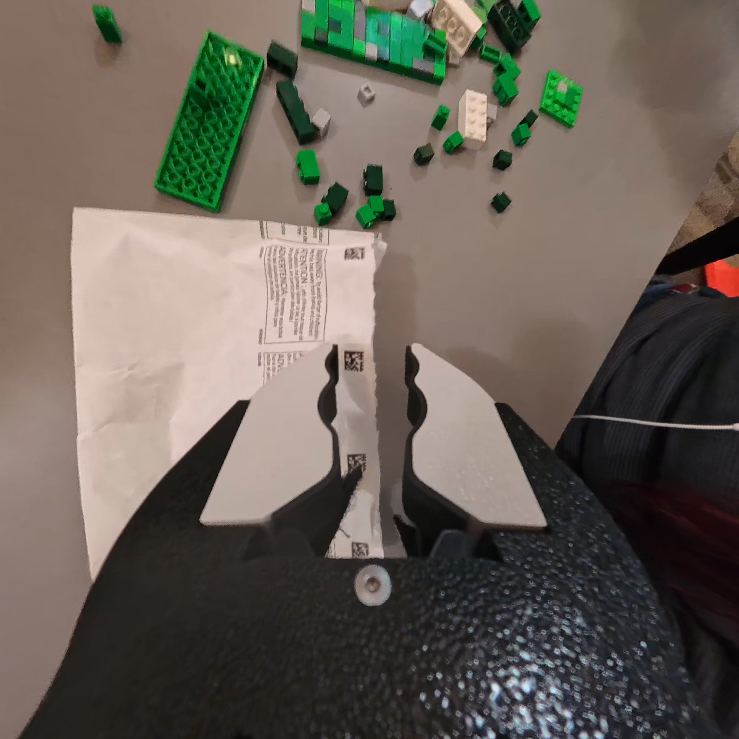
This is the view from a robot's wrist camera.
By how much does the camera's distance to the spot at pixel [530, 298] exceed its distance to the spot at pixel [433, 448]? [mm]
approx. 156 mm
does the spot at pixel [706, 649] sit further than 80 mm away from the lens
yep
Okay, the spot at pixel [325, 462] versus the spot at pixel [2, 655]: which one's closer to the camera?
the spot at pixel [325, 462]
